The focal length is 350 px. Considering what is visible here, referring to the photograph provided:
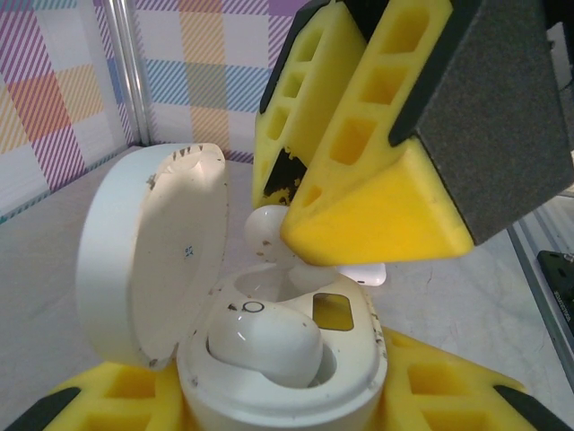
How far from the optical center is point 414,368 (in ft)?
0.22

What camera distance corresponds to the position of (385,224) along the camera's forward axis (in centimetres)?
7.1

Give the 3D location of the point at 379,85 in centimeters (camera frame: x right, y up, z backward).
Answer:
(2.0, 2.7, -7.1)

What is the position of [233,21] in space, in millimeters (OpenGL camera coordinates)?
(-88, 354, -636)

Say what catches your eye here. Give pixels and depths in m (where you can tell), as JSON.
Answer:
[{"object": "white charging case", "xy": [287, 395], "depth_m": 0.052}, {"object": "lid", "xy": [148, 256]}]

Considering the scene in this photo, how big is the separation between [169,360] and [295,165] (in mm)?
58

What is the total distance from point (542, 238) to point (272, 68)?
52.5 cm

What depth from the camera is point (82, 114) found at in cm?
64.6

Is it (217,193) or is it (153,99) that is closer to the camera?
(217,193)

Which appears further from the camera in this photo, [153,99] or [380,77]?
[153,99]

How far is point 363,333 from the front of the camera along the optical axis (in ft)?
0.22

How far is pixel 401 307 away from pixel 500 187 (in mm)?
348

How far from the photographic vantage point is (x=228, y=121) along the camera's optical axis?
0.74 metres

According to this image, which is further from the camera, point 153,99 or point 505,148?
point 153,99

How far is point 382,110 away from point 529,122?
2.7 cm

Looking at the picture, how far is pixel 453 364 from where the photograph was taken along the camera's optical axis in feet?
0.22

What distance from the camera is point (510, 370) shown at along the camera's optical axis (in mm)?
327

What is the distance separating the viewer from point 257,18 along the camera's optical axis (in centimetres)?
62.1
